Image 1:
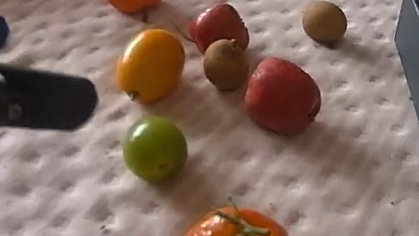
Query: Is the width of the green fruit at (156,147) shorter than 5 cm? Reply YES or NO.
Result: YES
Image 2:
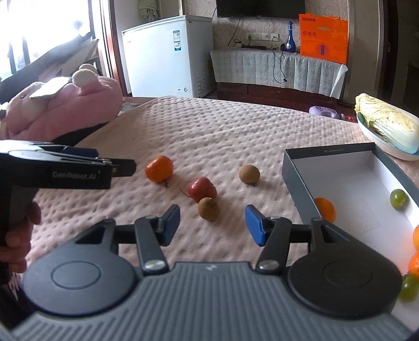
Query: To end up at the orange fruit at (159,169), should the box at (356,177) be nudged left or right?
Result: left
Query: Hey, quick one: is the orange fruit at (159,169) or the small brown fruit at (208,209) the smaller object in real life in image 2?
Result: the small brown fruit
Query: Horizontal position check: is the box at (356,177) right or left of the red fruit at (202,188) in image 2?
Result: right
